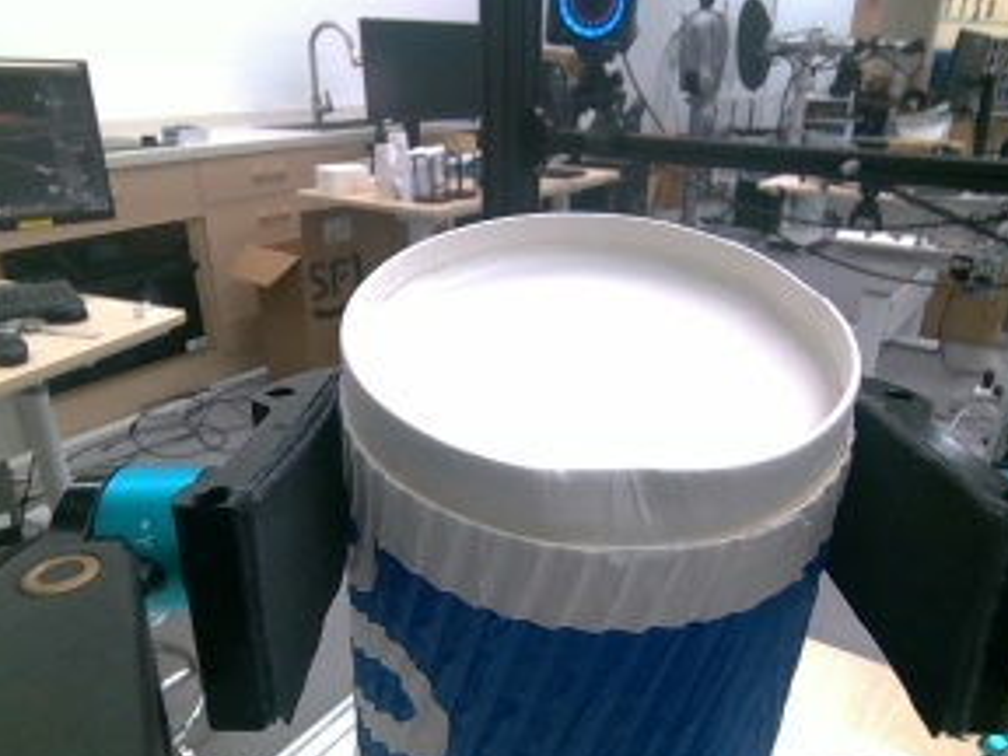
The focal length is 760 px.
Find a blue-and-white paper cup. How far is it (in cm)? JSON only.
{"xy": [600, 376], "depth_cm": 8.6}
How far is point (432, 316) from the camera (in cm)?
9.4
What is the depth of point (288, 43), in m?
3.167
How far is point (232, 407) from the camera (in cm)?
265.1
